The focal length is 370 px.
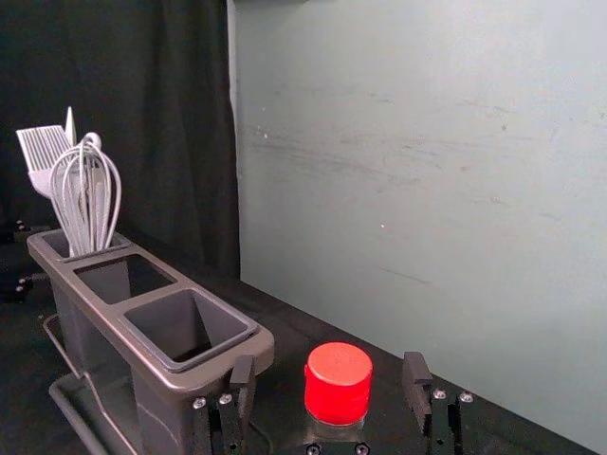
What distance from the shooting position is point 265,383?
15.61 inches

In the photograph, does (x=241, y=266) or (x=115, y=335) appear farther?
(x=241, y=266)

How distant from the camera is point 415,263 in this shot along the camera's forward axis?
721 mm

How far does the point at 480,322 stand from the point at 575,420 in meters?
0.20

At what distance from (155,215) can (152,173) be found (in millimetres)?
105

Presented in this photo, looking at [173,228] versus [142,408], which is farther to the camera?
[173,228]

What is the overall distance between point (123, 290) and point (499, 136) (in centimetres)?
56.5

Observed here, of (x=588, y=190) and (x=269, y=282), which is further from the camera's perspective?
(x=269, y=282)

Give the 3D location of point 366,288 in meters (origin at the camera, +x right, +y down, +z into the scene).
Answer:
(0.138, 0.131, 0.810)

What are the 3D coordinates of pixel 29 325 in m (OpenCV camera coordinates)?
(-0.328, 0.117, 0.445)

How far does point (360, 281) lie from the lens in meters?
0.81

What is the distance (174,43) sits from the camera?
2.659 ft

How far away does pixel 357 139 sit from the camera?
73.3 cm

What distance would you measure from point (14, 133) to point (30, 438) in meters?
0.62

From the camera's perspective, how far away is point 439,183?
654 millimetres

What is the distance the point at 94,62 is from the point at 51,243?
0.61 meters

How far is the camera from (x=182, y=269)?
2.061ft

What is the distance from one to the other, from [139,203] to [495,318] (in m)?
0.81

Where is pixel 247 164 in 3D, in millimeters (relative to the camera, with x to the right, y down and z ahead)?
(-141, -161, 943)

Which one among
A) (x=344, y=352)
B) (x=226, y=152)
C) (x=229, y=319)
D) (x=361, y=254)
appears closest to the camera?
(x=344, y=352)

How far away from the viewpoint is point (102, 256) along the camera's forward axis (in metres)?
0.27

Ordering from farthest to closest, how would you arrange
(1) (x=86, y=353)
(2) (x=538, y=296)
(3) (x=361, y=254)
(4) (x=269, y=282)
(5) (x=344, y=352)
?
(4) (x=269, y=282), (3) (x=361, y=254), (2) (x=538, y=296), (1) (x=86, y=353), (5) (x=344, y=352)

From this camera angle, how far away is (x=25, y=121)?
2.323 ft
